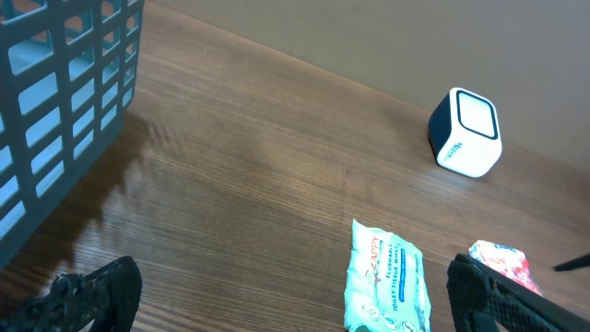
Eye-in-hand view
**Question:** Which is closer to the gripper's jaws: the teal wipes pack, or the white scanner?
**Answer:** The teal wipes pack

